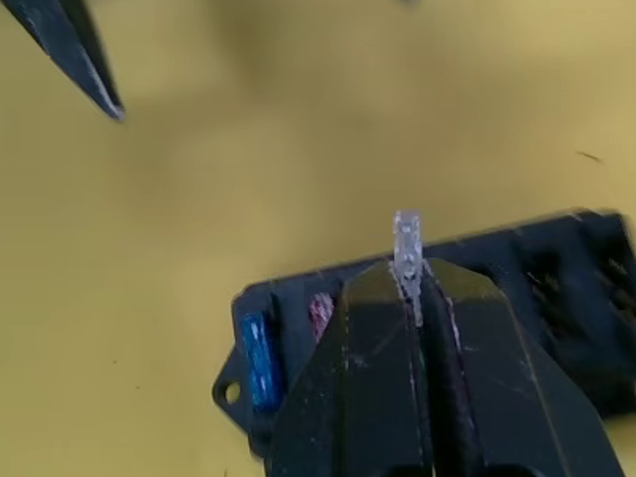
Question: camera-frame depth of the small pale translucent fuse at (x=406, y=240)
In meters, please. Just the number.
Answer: 0.098

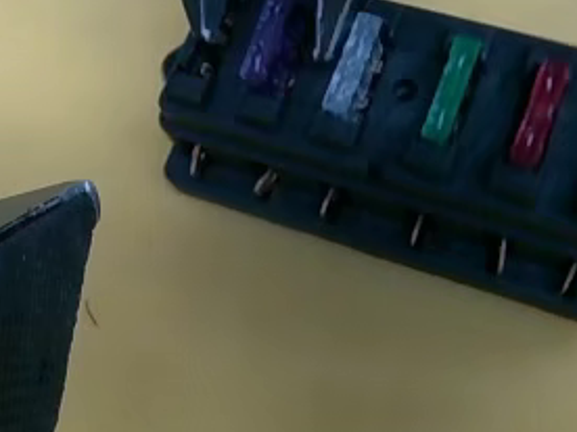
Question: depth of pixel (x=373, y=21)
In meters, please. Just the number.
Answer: 0.162

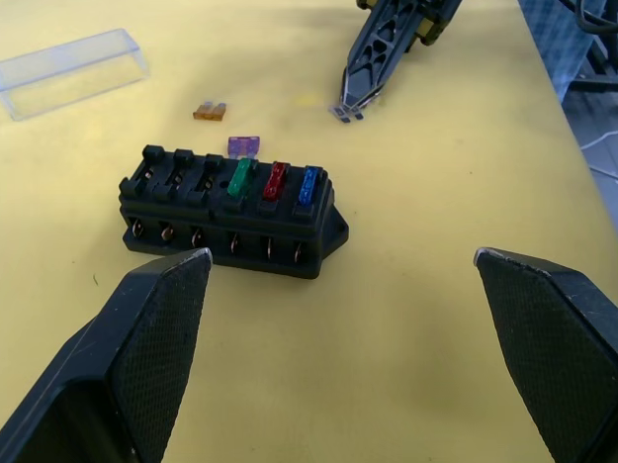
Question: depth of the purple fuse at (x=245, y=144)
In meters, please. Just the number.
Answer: 0.230

